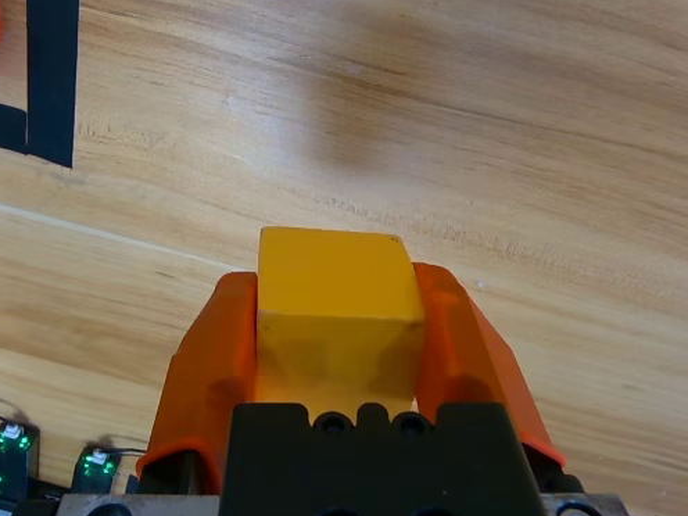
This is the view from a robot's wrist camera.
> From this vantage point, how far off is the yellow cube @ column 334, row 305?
124mm
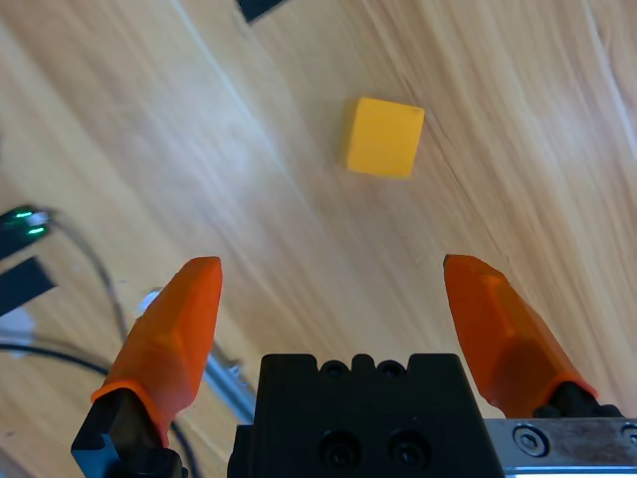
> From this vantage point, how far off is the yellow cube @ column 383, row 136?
222mm
